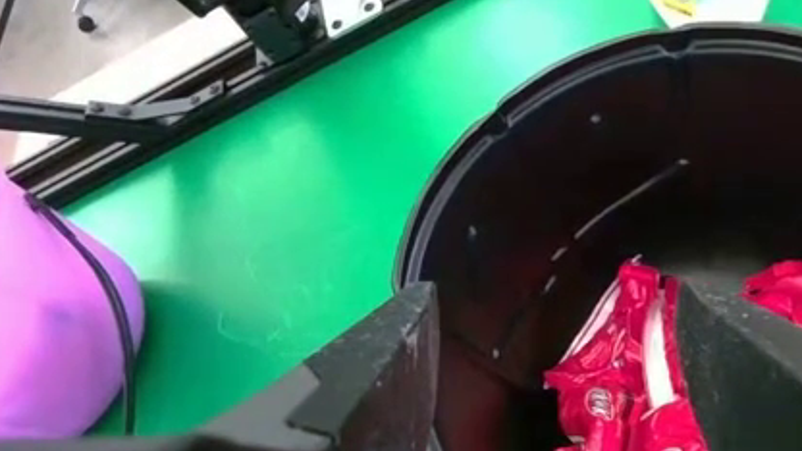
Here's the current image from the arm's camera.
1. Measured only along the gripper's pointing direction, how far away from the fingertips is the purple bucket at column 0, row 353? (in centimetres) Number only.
17.9
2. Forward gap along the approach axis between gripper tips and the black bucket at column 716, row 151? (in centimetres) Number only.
14.8
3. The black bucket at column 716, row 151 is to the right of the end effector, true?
yes
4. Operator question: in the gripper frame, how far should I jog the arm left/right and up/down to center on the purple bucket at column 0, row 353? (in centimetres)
26.8 to the left / 12.9 down
